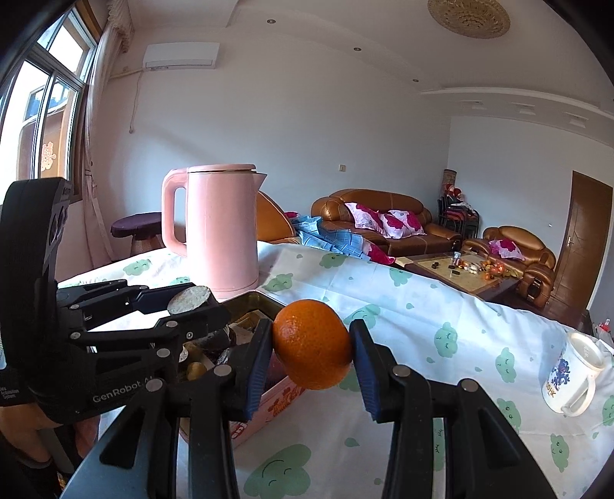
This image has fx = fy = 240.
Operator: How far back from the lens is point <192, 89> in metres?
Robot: Approximately 1.69 m
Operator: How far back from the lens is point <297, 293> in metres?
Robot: Approximately 0.43 m
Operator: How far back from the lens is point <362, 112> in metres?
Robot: Approximately 2.65 m
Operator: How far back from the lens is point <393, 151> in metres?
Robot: Approximately 3.09 m
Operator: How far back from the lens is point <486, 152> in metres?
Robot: Approximately 2.96 m
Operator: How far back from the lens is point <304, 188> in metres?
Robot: Approximately 2.69 m
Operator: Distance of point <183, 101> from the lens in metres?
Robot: Approximately 1.70 m
